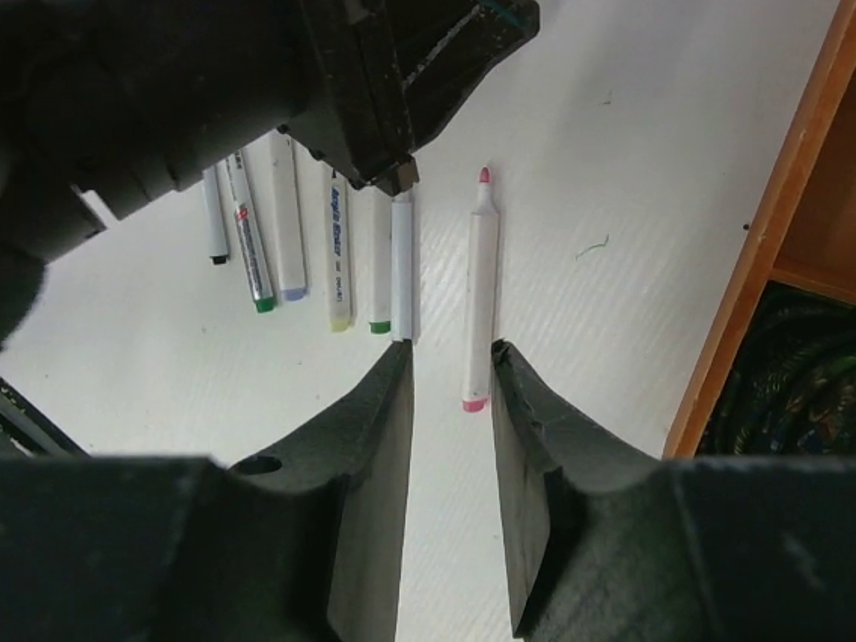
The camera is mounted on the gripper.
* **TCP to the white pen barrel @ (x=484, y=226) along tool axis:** 3.9 inches
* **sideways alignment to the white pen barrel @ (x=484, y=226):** right 0.5 inches
